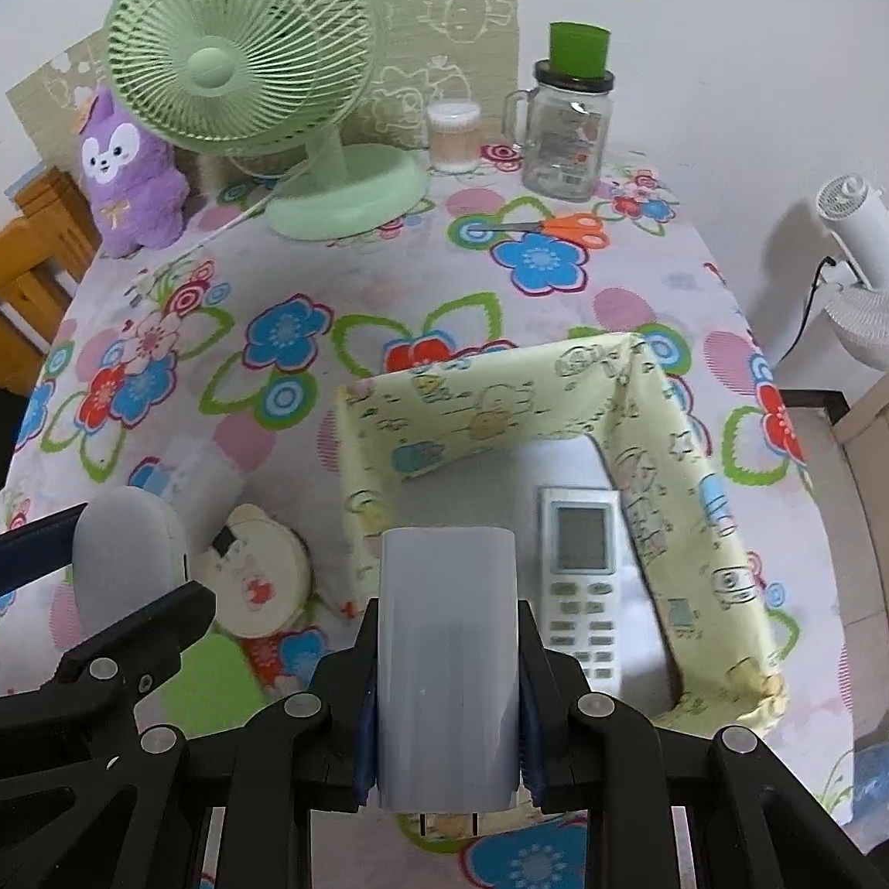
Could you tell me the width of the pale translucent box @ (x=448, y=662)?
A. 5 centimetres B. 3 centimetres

B.

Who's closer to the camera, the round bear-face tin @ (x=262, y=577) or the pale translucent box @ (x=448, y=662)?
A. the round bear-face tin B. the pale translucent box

B.

